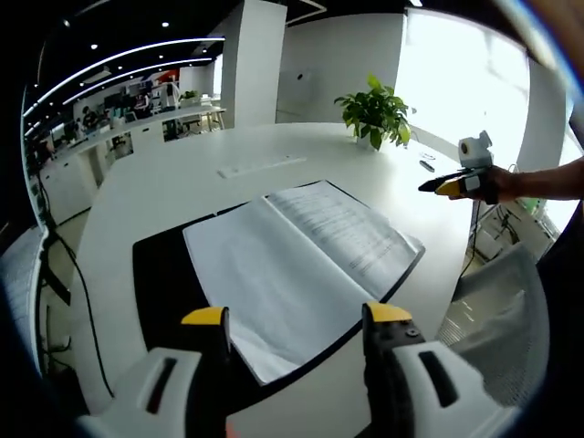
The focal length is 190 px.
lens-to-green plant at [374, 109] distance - 717 mm.
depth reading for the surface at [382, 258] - 293 mm.
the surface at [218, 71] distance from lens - 4632 mm.
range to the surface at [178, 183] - 448 mm.
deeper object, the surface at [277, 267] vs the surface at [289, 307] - The surface at [277, 267].
